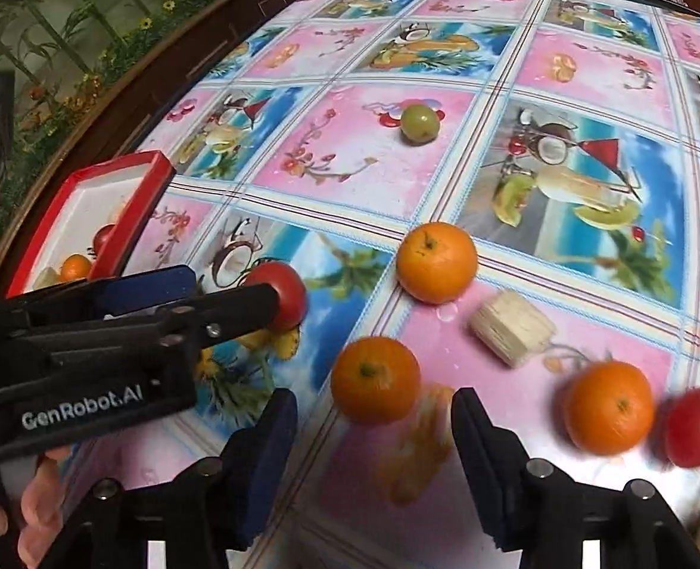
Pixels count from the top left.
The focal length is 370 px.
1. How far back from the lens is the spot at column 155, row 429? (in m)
0.187 m
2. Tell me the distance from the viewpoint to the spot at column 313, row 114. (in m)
0.276 m
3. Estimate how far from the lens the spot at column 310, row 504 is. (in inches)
5.5 in
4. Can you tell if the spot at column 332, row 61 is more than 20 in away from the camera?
Nope
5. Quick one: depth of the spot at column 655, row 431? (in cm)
10.4 cm
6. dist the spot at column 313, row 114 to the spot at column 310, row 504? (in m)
0.273 m
